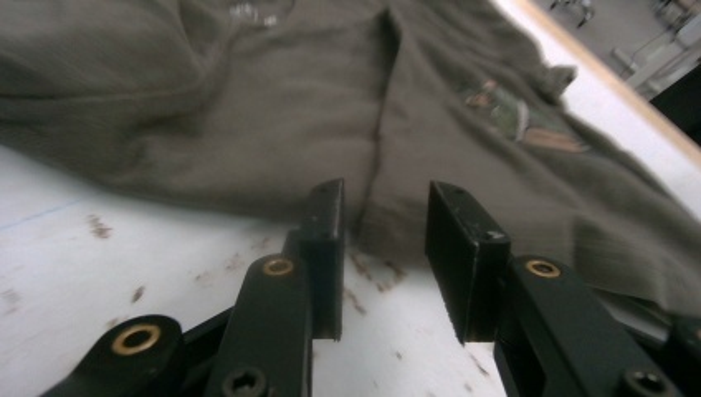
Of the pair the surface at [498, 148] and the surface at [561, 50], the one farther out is the surface at [561, 50].
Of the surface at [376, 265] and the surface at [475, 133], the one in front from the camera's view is the surface at [376, 265].
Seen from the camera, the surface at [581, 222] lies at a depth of 6.1 inches.
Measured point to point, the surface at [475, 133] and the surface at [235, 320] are 6.4 inches apart.
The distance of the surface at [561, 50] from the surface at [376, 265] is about 12.9 inches.
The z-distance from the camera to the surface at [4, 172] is 3.9 inches.
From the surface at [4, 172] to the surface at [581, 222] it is 8.1 inches.
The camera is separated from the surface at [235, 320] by 2.1 inches.
